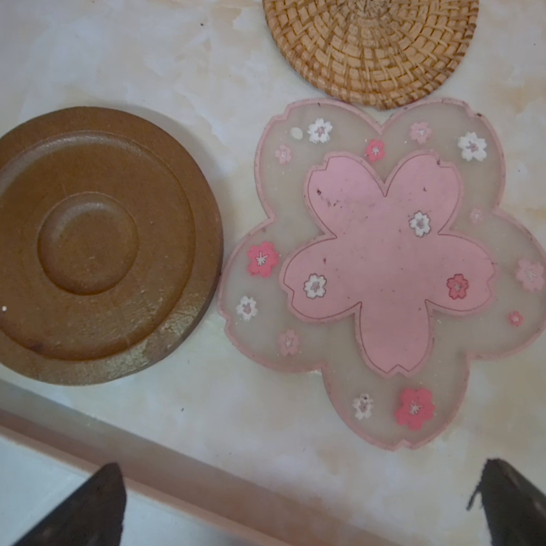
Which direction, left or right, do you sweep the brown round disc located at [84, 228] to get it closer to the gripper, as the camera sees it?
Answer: Right
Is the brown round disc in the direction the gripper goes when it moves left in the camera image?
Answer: Yes
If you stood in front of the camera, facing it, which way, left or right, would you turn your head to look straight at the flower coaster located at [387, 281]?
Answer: Left
